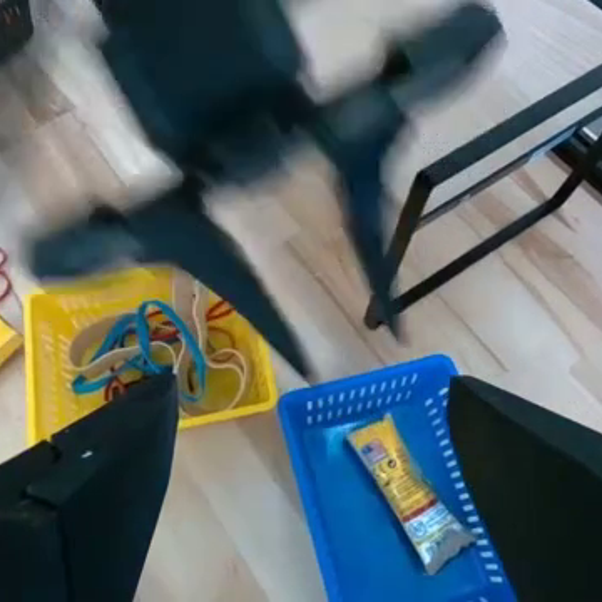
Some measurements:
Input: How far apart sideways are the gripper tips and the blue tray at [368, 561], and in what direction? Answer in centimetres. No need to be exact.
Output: 6 centimetres to the right
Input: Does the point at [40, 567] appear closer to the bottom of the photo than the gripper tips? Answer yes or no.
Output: yes
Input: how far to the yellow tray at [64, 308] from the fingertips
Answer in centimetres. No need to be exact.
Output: 31 centimetres
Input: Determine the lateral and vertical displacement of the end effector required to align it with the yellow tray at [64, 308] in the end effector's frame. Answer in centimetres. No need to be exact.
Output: 15 centimetres to the left / 8 centimetres down
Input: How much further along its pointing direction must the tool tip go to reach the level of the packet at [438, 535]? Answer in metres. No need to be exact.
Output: 0.16 metres
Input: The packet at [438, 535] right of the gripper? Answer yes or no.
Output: yes
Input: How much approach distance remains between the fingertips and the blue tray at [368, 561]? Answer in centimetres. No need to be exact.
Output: 17 centimetres
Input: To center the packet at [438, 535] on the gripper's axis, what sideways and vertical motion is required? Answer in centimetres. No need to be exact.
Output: 10 centimetres to the right / 19 centimetres down
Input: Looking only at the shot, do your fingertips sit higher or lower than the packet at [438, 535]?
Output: higher
